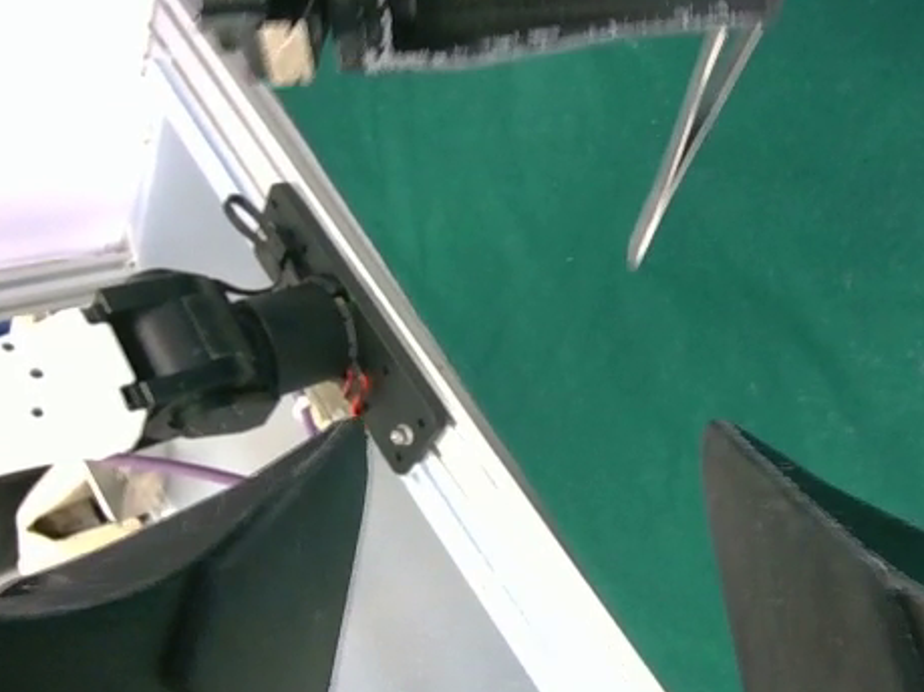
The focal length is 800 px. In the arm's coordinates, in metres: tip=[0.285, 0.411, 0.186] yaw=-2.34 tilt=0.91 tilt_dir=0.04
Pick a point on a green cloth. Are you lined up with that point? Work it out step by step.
Green cloth: at (902, 276)
Going straight down, the gripper lands at: (877, 286)
Gap right in the picture ≈ 0.008 m
Gap up in the picture ≈ 0.005 m
Picture right, in the arm's axes = (cos(yaw), sin(yaw)) = (cos(-2.34), sin(-2.34)) = (-0.696, -0.718)
Picture up, in the arm's axes = (-sin(yaw), cos(yaw)) = (0.718, -0.696)
Move = gap right × picture right + gap up × picture up = 0.008 × (-0.696, -0.718) + 0.005 × (0.718, -0.696) = (-0.002, -0.009) m
New position = tip + move = (0.285, 0.411) + (-0.002, -0.009) = (0.283, 0.402) m
Distance to move = √((-0.002)² + (-0.009)²) = 0.009 m
Lined up (within 0.02 m)? 0.009 < 0.02, so yes
